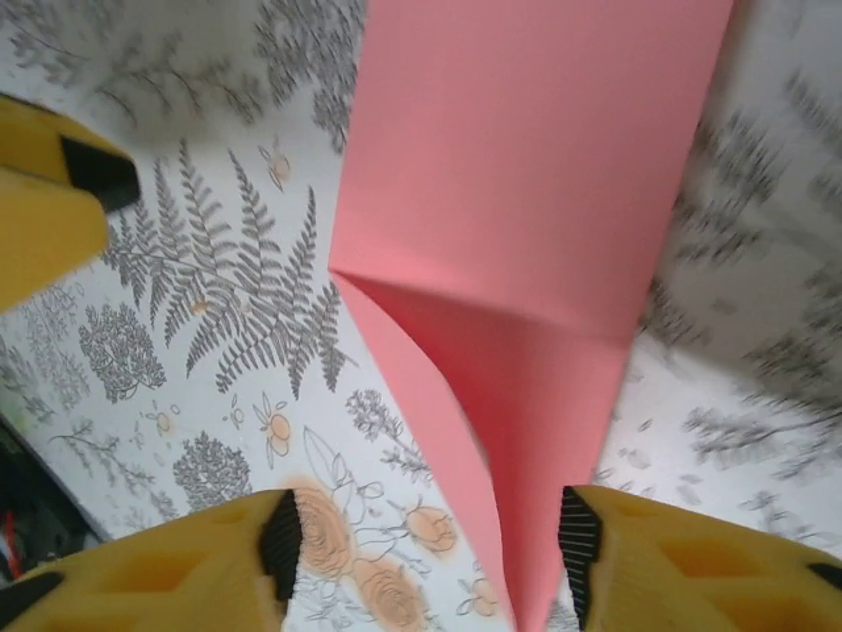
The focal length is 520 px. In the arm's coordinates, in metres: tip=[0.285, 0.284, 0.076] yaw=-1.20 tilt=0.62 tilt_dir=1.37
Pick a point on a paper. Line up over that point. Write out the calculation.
Paper: pixel (521, 132)
Going straight down, the gripper lands at: (540, 416)
Offset right in the image ≈ -0.004 m
Offset up in the image ≈ 0.079 m
Image right, in the arm's axes = (cos(yaw), sin(yaw)) = (cos(-1.20), sin(-1.20)) = (0.362, -0.932)
Image up, in the arm's axes = (-sin(yaw), cos(yaw)) = (0.932, 0.362)
Move = offset right * image right + offset up * image up = -0.004 * (0.362, -0.932) + 0.079 * (0.932, 0.362) = (0.072, 0.032) m
New position = tip + move = (0.285, 0.284) + (0.072, 0.032) = (0.357, 0.316) m
Length of the move = sqrt(0.072^2 + 0.032^2) = 0.079 m
Lined up before moving (within 0.02 m)? 0.079 >= 0.02, so no
